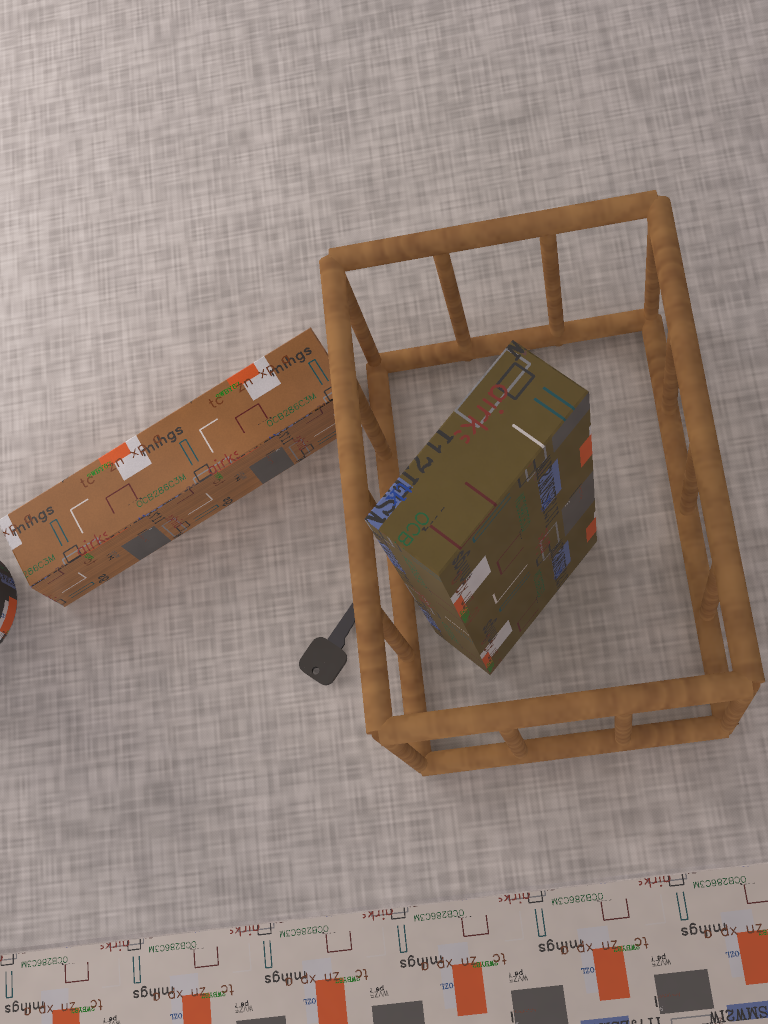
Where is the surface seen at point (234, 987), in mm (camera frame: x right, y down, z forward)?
(-172, 546, 1511)

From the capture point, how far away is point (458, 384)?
2.337ft

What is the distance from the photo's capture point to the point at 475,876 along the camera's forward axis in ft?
2.085

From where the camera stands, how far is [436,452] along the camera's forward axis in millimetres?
485

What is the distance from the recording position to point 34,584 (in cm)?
67.0

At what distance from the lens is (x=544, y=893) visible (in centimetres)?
148.4

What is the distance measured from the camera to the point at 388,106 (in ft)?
2.530

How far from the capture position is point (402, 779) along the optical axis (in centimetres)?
65.5

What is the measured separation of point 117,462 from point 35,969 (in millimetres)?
1076

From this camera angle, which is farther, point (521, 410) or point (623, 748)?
point (623, 748)

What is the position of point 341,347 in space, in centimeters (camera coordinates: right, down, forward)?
(-1.9, -7.3, 58.3)

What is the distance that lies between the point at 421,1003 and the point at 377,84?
1.062 meters

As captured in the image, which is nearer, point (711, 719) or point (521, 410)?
point (521, 410)

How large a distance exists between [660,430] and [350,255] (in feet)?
0.629

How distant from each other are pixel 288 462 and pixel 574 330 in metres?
0.168

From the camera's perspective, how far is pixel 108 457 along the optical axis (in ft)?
2.242

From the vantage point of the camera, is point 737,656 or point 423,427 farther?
point 423,427
